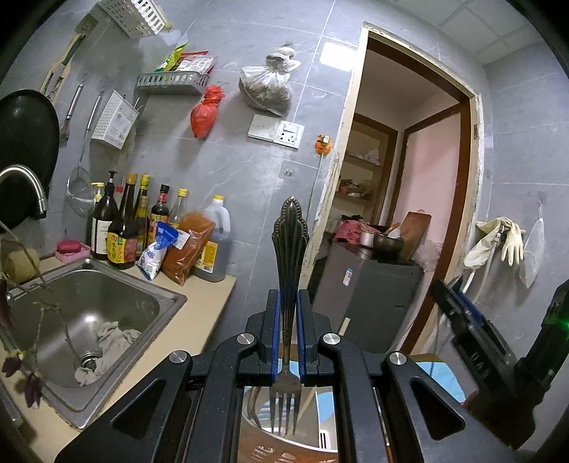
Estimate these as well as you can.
Judging by depth only, is the spot at x=274, y=144 nearer to the viewer than the fork at pixel x=289, y=242? Write 1 for yes and 0 for no.
=> 0
Judging by depth only, is the spot at x=418, y=77 nearer to the viewer than the sink at pixel x=171, y=296? Write 1 for yes and 0 for no.
=> 0
Judging by depth only, is the spot at x=250, y=65 nearer to the viewer than the spot at x=455, y=156? Write 1 for yes and 0 for no.
=> 1
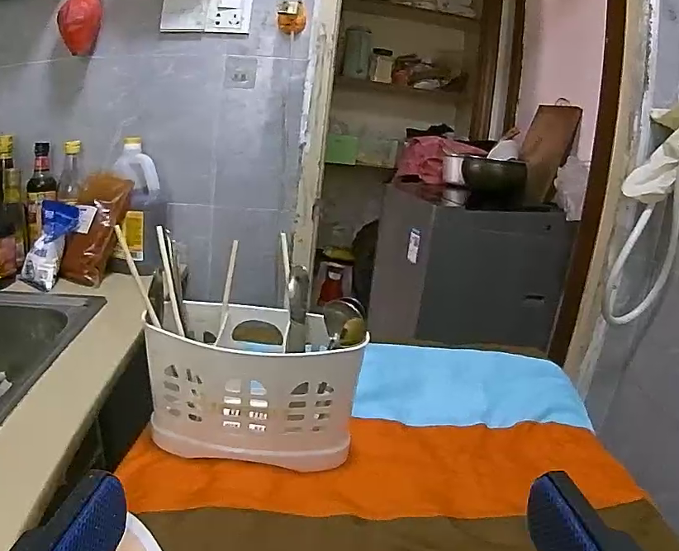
Judging by depth only, is the spot at x=362, y=68 nearer to the viewer than the white slotted utensil holder at pixel x=255, y=393? Write 1 for yes and 0 for no.
=> 0
Judging by depth only, is the spot at x=193, y=399 nearer to the viewer than the doorway at pixel x=477, y=109? Write 1 for yes and 0 for no.
=> 1
Judging by depth only, is the spot at x=253, y=27 nearer to the viewer than the spot at x=330, y=521? Write 1 for yes and 0 for no.
=> 0
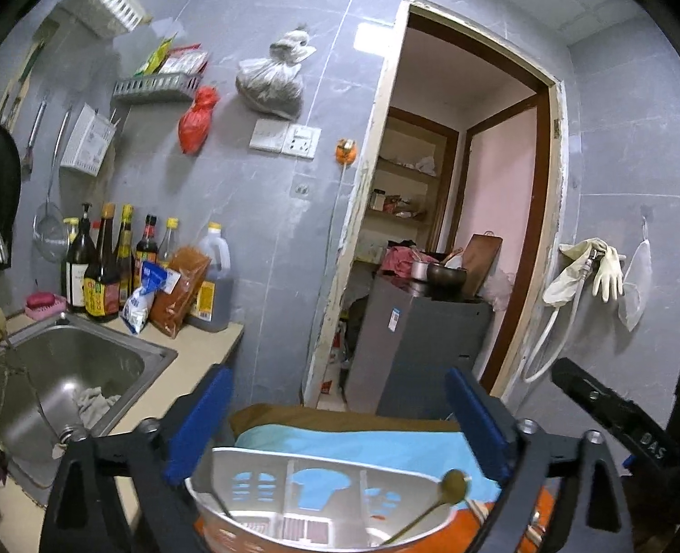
Judging by depth only, is the spot at x=308, y=315 nearer to the viewer than the spot at x=221, y=330? Write 1 for yes and 0 for no.
=> 0
Judging by depth only, is the spot at x=104, y=325 nearer to the viewer than the spot at x=250, y=89? Write 1 for yes and 0 for no.
=> 1
Judging by depth only, is the spot at x=240, y=473 nearer to the viewer than the spot at x=132, y=279? Write 1 for yes and 0 for no.
=> 1
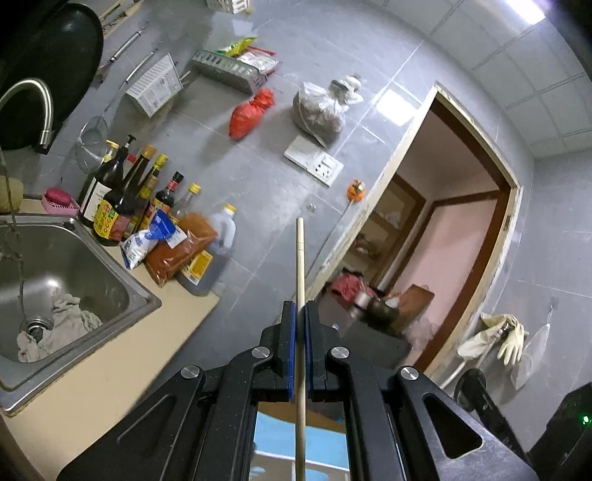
Judging by depth only, is the wall tiles at pixel x=394, y=105 nearer to the viewer than the sink at pixel x=122, y=292? Write 1 for yes and 0 for no.
=> 0
Judging by depth only, is the spot at x=394, y=207 nearer to the viewer than the spot at x=353, y=339? Write 1 for yes and 0 for no.
=> 0
Judging by depth only, is the spot at x=340, y=83 nearer to the viewer than the spot at x=369, y=324? Write 1 for yes and 0 for no.
=> 1
